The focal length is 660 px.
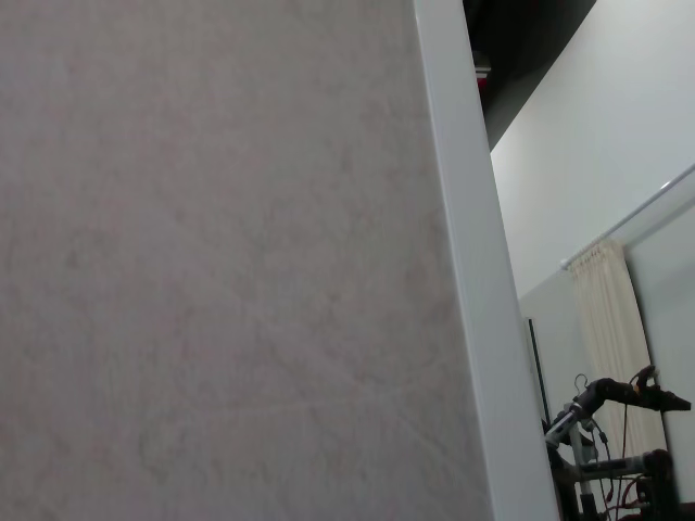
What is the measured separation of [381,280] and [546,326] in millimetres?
3456

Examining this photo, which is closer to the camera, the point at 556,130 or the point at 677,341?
the point at 677,341

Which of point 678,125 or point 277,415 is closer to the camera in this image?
point 277,415

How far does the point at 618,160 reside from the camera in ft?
11.209

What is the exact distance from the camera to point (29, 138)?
26.04 inches

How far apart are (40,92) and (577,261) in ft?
10.968

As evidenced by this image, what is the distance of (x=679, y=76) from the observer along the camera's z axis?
3046mm

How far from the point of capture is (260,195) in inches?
26.39

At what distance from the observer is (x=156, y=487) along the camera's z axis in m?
0.572

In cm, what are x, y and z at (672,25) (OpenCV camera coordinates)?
(149.4, -111.3, 311.9)

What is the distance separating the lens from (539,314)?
13.156 ft

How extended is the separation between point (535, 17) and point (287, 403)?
426.2cm

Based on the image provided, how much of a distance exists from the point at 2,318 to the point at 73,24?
1.074 feet

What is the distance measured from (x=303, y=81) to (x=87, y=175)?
24.5 cm

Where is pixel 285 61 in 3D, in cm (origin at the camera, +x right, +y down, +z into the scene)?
(-7.7, -22.1, 72.8)

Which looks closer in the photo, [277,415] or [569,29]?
[277,415]

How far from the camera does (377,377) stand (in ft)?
2.072

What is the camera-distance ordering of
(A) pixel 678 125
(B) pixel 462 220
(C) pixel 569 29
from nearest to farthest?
(B) pixel 462 220 → (A) pixel 678 125 → (C) pixel 569 29

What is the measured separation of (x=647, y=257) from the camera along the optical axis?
3286 millimetres

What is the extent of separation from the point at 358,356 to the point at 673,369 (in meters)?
2.848

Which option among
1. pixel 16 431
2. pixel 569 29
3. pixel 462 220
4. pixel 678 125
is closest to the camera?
pixel 16 431

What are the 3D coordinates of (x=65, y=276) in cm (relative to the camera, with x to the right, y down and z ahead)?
(-26.9, 1.3, 61.7)

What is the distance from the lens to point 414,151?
0.713 meters
